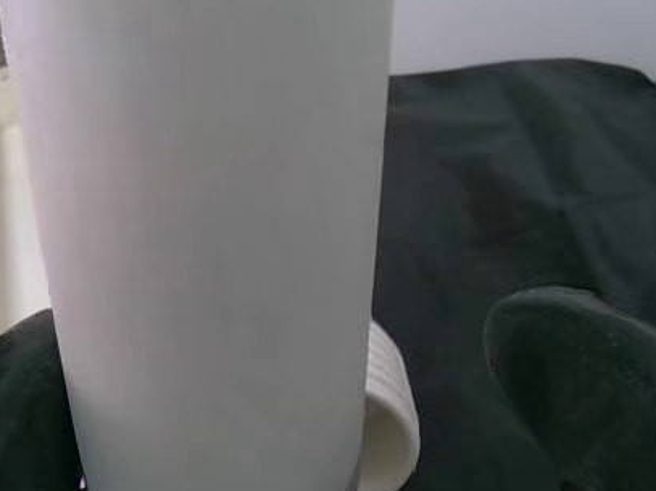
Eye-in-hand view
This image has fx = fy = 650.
Seen from the camera, the spot at pixel (624,190) lies at a depth of 351 millimeters.
The distance separating the spot at pixel (611,330) and the spot at pixel (4,346) is roughly 70 millimeters.
The spot at pixel (4,346) appears at a camera distance of 70 millimeters.
Measured from the camera, the farther of the spot at pixel (281,216) and the spot at pixel (465,295) is the spot at pixel (465,295).
The distance between the camera and the spot at pixel (194,271) comes out to 59 millimeters.
